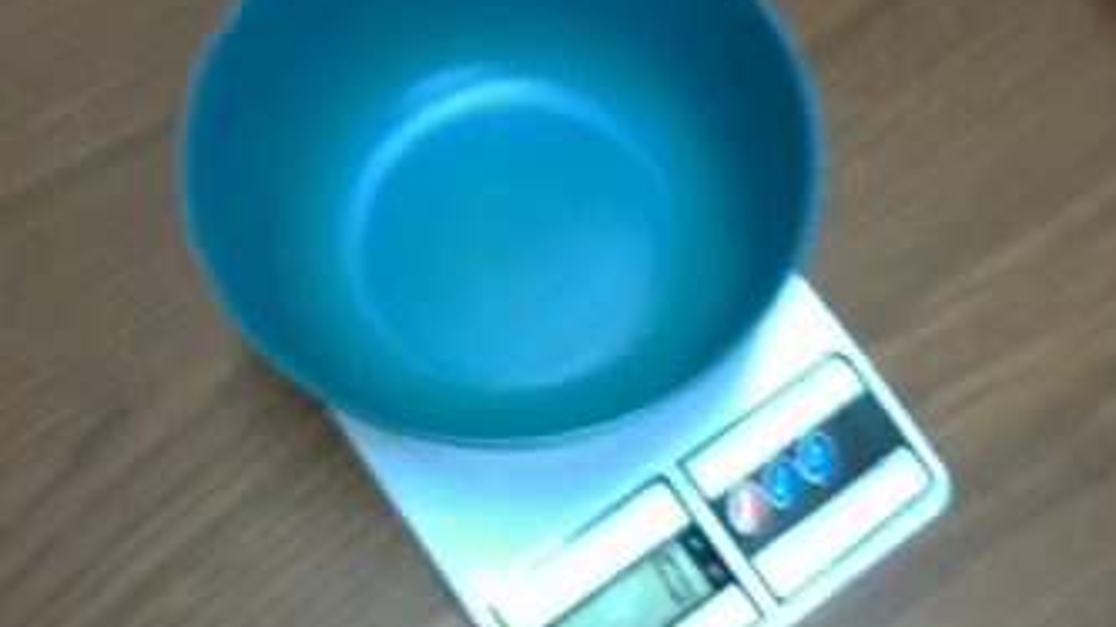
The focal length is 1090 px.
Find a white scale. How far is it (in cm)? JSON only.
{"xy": [645, 544], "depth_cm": 34.1}
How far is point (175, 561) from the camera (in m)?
0.347
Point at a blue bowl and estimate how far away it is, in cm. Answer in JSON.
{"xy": [504, 139], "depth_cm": 35.4}
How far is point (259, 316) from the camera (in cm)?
28.1
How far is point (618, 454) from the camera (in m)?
0.345
